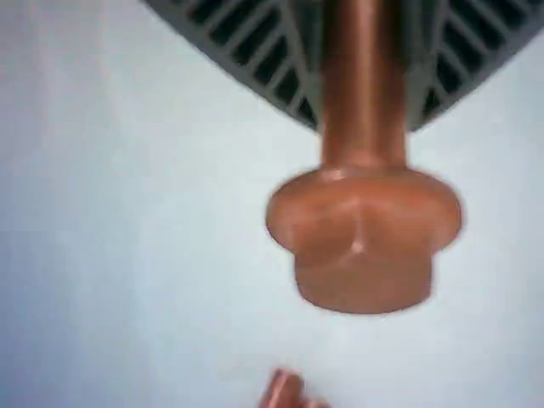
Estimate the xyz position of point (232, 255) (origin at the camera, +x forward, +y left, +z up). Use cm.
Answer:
(26.3, 2.7, -3.5)

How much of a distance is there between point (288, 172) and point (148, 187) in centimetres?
9.6

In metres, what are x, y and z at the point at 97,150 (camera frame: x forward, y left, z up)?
(0.260, 0.117, 0.036)

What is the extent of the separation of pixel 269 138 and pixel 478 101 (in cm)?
12.5

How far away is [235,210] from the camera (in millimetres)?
257

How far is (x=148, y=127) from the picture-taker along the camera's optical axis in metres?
0.25

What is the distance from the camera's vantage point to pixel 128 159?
0.849 feet

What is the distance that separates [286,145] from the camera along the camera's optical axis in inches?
9.61

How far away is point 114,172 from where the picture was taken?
0.26 metres

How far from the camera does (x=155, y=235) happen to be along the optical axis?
0.27 metres

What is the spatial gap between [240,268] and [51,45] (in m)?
0.19

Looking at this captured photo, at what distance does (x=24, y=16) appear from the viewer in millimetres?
246

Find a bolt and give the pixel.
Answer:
[363, 237]

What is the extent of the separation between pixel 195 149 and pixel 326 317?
14.4cm

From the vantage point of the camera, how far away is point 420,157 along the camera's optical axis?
235 millimetres

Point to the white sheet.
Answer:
(127, 254)
